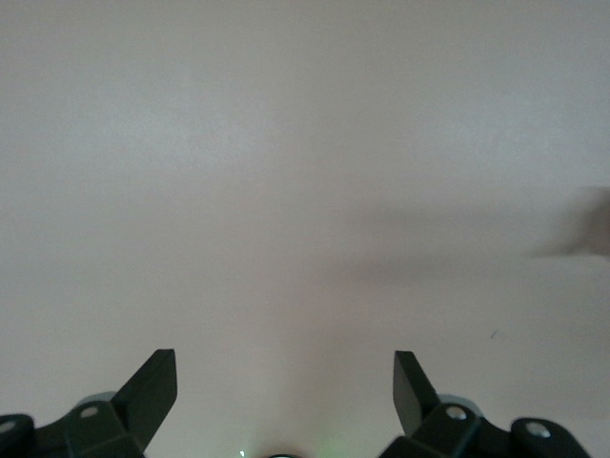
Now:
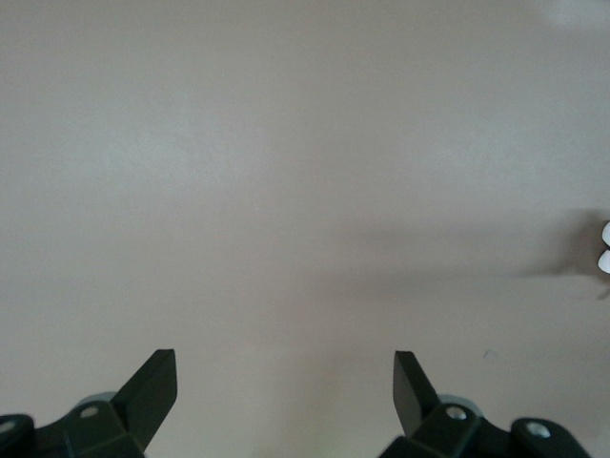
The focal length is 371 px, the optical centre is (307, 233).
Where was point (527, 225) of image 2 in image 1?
[540, 203]
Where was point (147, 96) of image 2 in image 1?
[147, 70]
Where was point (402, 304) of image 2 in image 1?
[409, 284]
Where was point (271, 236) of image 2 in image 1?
[275, 214]
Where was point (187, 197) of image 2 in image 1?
[190, 174]
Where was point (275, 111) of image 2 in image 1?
[279, 84]
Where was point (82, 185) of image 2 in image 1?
[84, 162]
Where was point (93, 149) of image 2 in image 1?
[94, 125]
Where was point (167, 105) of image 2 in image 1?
[168, 79]
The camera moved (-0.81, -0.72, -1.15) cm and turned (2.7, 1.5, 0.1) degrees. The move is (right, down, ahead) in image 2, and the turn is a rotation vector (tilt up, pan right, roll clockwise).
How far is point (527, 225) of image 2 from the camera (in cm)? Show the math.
Same point in image 1: (540, 203)
Lens distortion: small
With the camera's turn undone = (540, 203) rotated by (-2.7, -1.5, -0.1) degrees = (526, 220)
Disparity in y = 220 − 225 = -5 px, too small to triangulate
Estimated depth ≈ 64.9 cm
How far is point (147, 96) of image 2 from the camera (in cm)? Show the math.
Same point in image 1: (147, 70)
Lens distortion: small
With the camera's turn undone = (147, 70) rotated by (-2.7, -1.5, -0.1) degrees = (138, 89)
Disparity in x = 138 − 147 = -9 px, too small to triangulate
Estimated depth ≈ 58.2 cm
